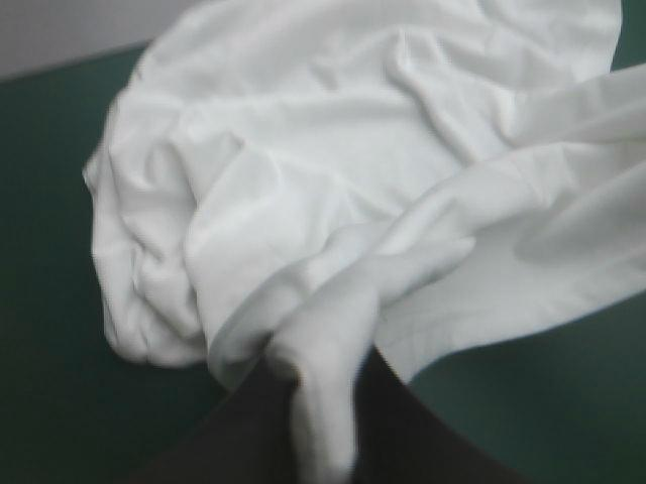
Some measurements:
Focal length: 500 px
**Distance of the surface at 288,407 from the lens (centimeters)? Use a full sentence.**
The surface at 288,407 appears at a camera distance of 7.9 centimeters.

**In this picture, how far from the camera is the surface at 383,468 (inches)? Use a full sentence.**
The depth of the surface at 383,468 is 2.4 inches.

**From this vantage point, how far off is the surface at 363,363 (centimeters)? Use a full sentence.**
The distance between the lens and the surface at 363,363 is 9.1 centimeters.

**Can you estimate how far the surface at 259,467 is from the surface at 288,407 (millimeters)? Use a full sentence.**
The vector from the surface at 288,407 to the surface at 259,467 has a length of 17 millimeters.

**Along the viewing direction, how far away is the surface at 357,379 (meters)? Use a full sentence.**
The camera sees the surface at 357,379 at a depth of 0.086 meters.

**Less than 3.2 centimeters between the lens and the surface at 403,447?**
No.

